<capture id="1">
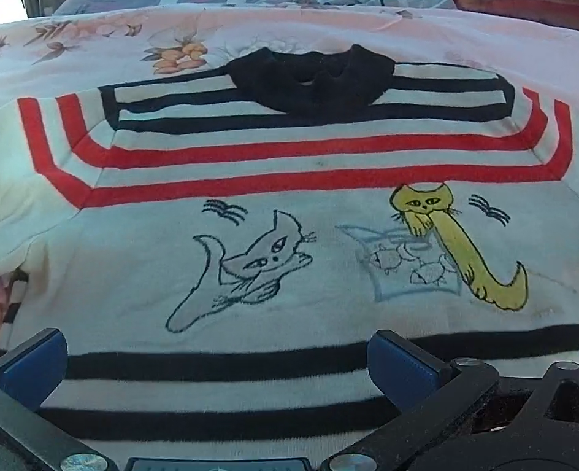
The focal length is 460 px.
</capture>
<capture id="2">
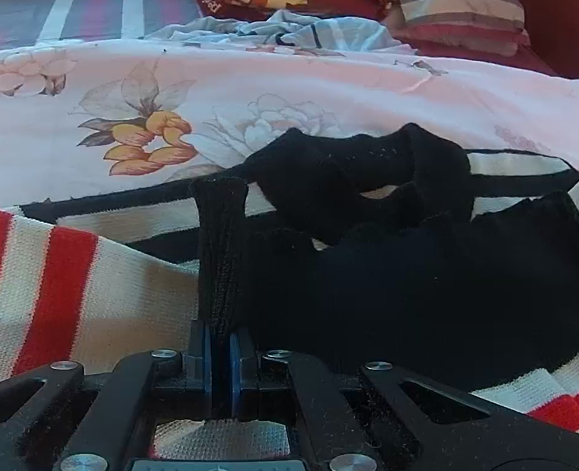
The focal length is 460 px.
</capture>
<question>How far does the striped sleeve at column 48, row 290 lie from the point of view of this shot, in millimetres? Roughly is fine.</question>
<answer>The striped sleeve at column 48, row 290 lies at roughly 156 millimetres from the camera.</answer>
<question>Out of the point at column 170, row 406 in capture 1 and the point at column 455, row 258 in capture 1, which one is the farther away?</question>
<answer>Of the two, the point at column 170, row 406 in capture 1 and the point at column 455, row 258 in capture 1, the farther is the point at column 455, row 258 in capture 1.</answer>
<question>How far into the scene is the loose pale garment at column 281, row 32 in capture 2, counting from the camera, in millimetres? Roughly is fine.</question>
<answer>The z-distance from the camera to the loose pale garment at column 281, row 32 in capture 2 is 853 millimetres.</answer>
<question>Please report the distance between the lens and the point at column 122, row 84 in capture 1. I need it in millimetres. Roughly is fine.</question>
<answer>The image puts the point at column 122, row 84 in capture 1 at a depth of 390 millimetres.</answer>
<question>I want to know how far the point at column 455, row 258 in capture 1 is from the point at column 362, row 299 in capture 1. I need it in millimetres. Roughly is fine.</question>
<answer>The 3D distance between the point at column 455, row 258 in capture 1 and the point at column 362, row 299 in capture 1 comes to 72 millimetres.</answer>
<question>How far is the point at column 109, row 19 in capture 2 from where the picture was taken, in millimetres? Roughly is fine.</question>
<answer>From where the picture was taken, the point at column 109, row 19 in capture 2 is about 1001 millimetres away.</answer>
